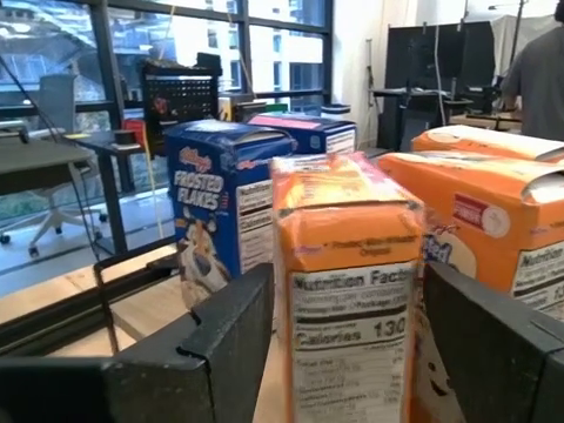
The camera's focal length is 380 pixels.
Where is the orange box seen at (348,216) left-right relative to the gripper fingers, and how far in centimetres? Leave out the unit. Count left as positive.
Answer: 0.3
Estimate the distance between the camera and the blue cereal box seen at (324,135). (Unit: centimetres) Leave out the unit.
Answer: 23.8
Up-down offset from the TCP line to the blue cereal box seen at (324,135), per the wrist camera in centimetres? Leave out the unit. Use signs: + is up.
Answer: 1.6
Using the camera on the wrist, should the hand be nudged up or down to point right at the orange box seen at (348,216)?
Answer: up
